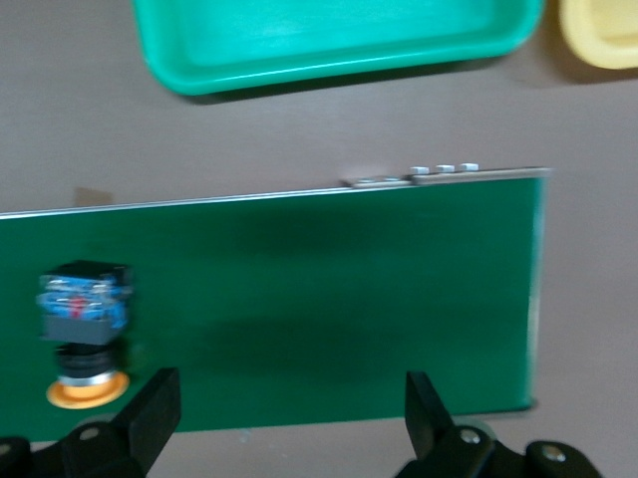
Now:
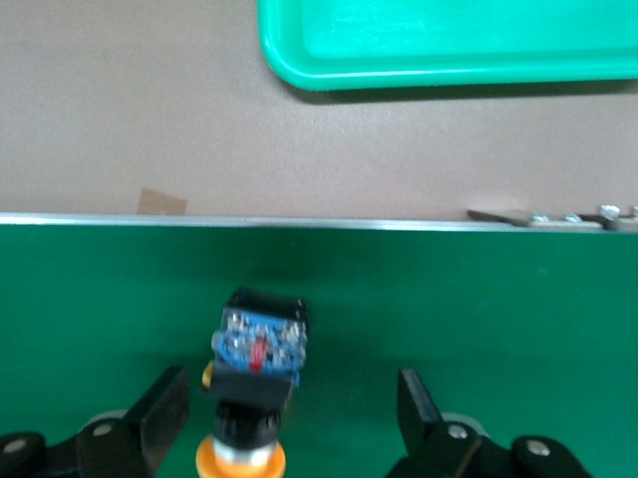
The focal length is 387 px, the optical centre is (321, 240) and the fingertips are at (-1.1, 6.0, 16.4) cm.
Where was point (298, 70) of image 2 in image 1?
[179, 79]
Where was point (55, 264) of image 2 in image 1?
out of view
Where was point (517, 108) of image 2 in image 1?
[372, 91]
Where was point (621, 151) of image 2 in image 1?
[461, 119]
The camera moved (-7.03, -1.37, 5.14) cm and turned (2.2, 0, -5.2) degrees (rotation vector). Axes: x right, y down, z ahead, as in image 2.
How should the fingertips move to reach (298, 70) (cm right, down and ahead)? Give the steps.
Match in image 1: (179, 79)
Lens distortion: small
Without the rotation = (179, 79) rotated by (-2.2, 0, 5.2) degrees = (195, 84)
Parallax in x = 195 - 298 = -103 px
Pixels from centre = 195 - 321 = -126 px
Depth = (focal length × move right - pixels from centre × move ahead) / parallax = (387 × (-7.03) - (-126) × 5.14) / (-103) = (-2720.61 - (-647.64)) / (-103) = -2072.97 / (-103) = 20.1 cm
Right of the camera = (x - centre x) × depth / focal length = (298 - 321) × 20.1 / 387 = -1.2 cm
Down from the camera = (y - centre y) × depth / focal length = (70 - 240) × 20.1 / 387 = -8.8 cm
From the fingertips = (right, down, depth) - fingertips = (-1.2, -8.8, 20.1) - (-1.1, 6.0, 16.4) = (-0.1, -14.8, 3.7) cm
Between the fingers? no
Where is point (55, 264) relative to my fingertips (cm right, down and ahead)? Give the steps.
Match in image 1: out of view, so can't triangulate
Depth by eye ≈ 17.2 cm
Right of the camera ≈ -12.0 cm
Down from the camera ≈ 1.1 cm
From the fingertips = (right, down, depth) - fingertips = (-12.0, 1.1, 17.2) - (-1.1, 6.0, 16.4) = (-10.9, -4.9, 0.8) cm
Between the fingers? no
